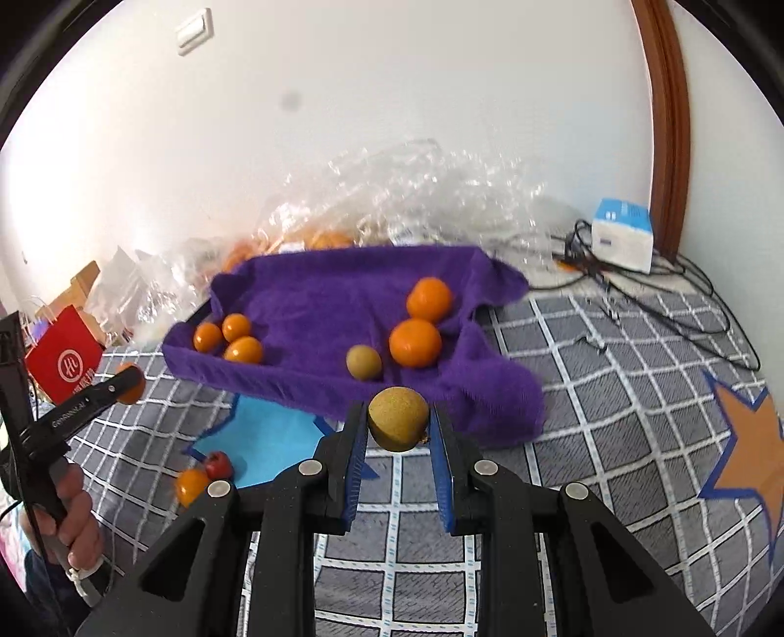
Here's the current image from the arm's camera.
> Is it the large orange at x=415, y=341 or the yellow-green round fruit at x=398, y=414 that's farther from the camera?
[A] the large orange
[B] the yellow-green round fruit
A
> For the large orange at x=415, y=341, is its width over 2 cm?
[A] Yes
[B] No
A
> Camera distance of the purple towel?
[A] 17 cm
[B] 9 cm
[C] 33 cm
C
